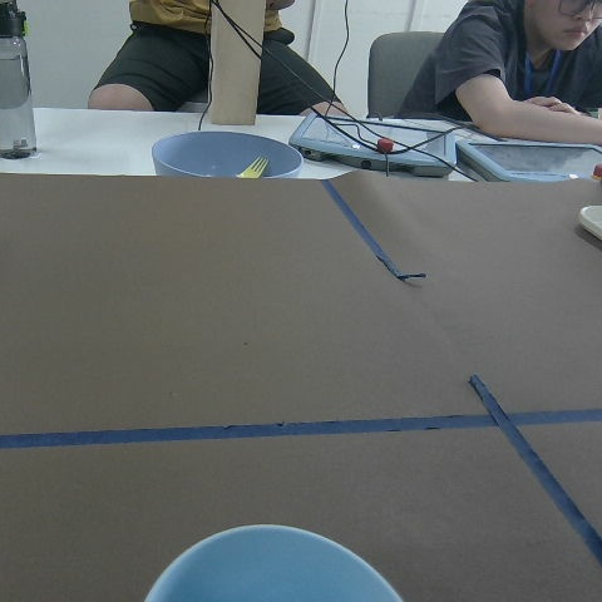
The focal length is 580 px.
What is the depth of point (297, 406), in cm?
34.8
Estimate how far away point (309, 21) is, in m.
2.364
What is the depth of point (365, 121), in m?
1.195
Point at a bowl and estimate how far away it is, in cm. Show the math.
Pixel: (195, 153)
Endpoints: (152, 153), (301, 155)
Span in pixels = √((301 − 152)² + (155 − 153)²) = 149 px
Physical span ≈ 19.6 cm
Distance = focal length × physical span / span in pixels = 580 × 19.6 / 149 = 76.3 cm
